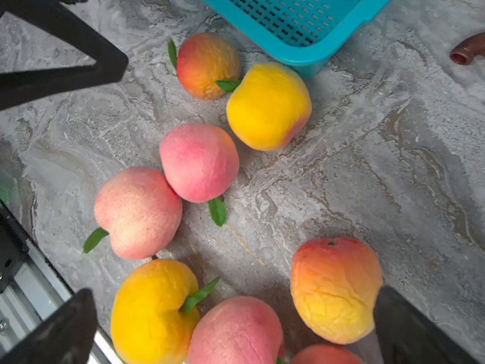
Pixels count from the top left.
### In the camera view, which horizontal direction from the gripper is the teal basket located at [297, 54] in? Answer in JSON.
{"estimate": "right"}

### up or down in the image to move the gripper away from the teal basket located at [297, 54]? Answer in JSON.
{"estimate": "down"}

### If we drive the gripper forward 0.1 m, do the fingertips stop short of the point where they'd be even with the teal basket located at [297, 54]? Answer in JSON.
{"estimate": true}

